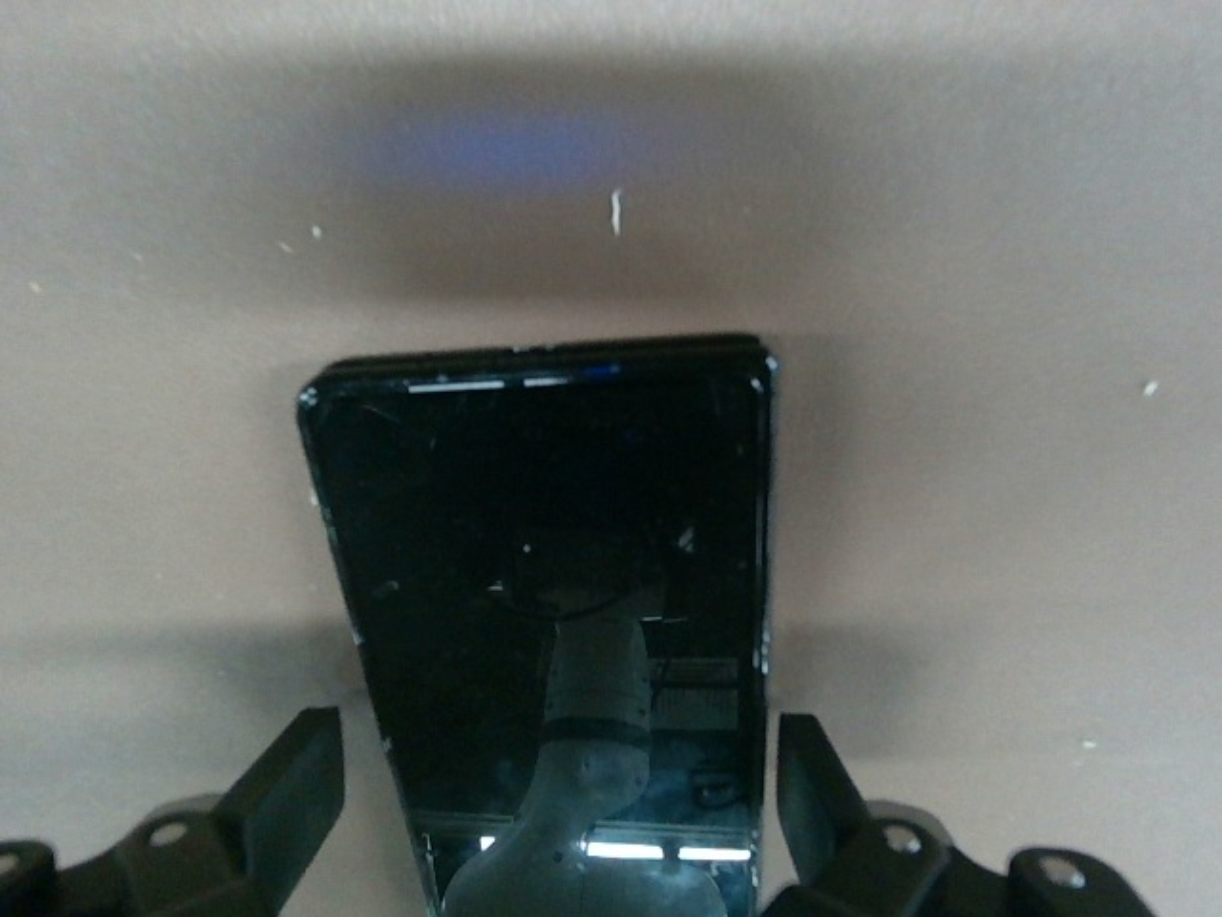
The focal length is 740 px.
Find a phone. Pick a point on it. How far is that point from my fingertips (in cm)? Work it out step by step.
Where the fingertips would meet: at (567, 730), depth ≈ 16.4 cm
Phone: at (545, 514), depth ≈ 11.7 cm
Forward = object depth - fingertip depth = 11.7 - 16.4 = -4.7 cm
Right of the fingertips ≈ 0.0 cm
Down from the fingertips ≈ -5.1 cm
Distance = √(forward² + right² + down²) = √((-4.7)² + 0.0² + (-5.1)²) = 6.9 cm
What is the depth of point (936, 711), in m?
0.15
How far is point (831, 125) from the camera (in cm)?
10.1
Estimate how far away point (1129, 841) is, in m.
0.17
